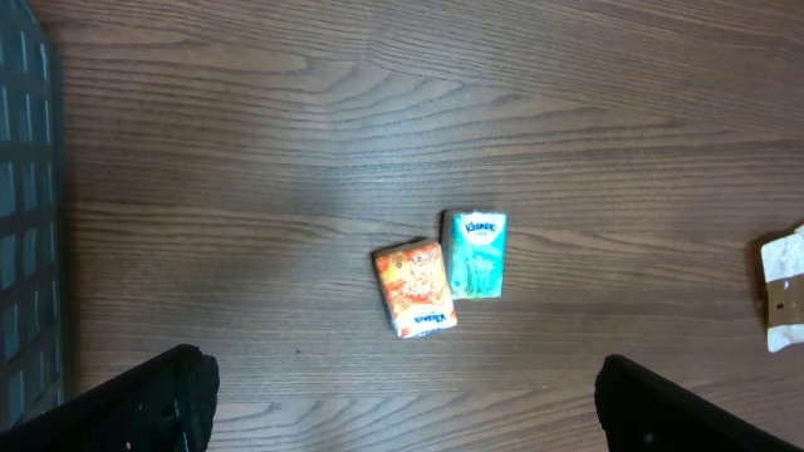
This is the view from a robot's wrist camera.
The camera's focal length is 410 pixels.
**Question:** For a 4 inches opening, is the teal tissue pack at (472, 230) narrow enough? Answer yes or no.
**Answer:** Yes

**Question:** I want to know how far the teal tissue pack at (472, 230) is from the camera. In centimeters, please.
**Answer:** It's 34 centimeters away.

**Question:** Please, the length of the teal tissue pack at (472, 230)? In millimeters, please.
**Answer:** 74 millimeters.

